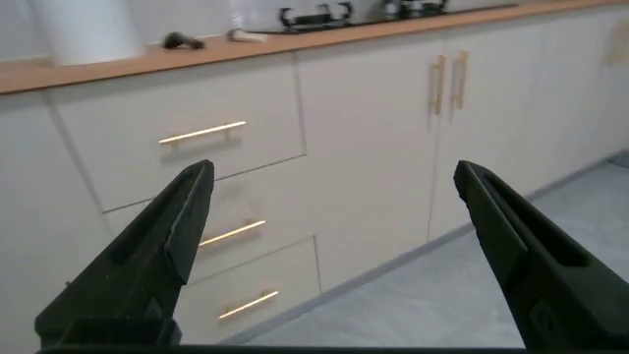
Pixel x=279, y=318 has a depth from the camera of 91 centimetres.
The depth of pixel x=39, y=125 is 46 centimetres.
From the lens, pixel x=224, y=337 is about 85 centimetres away.
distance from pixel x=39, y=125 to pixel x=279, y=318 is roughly 72 centimetres
